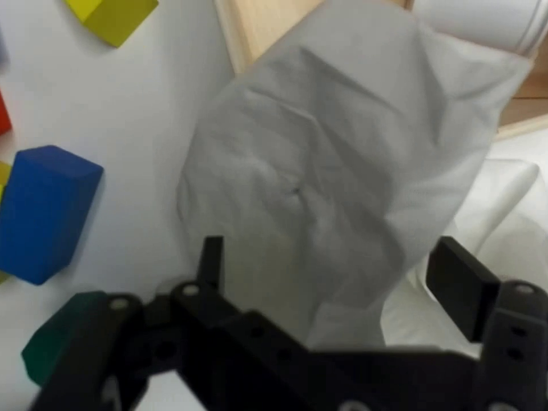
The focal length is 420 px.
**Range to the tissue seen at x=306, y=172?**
0.135 m

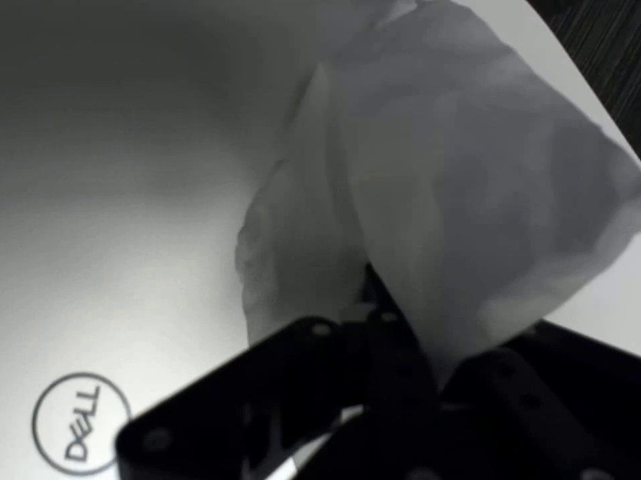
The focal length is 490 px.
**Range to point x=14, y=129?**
0.182 m

